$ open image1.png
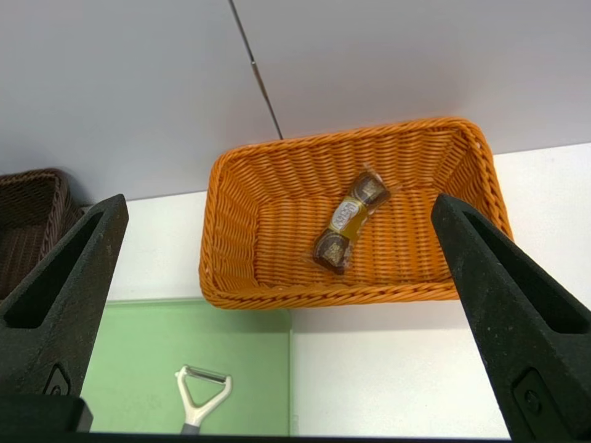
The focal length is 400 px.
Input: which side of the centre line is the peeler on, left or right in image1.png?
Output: Left
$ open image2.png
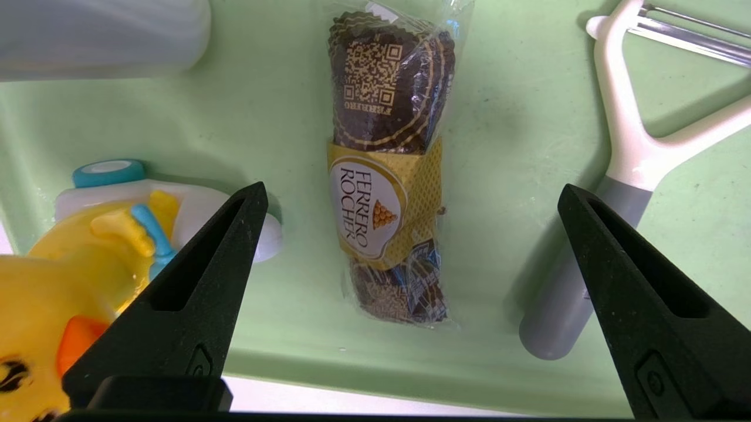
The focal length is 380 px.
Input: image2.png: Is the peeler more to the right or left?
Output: Right
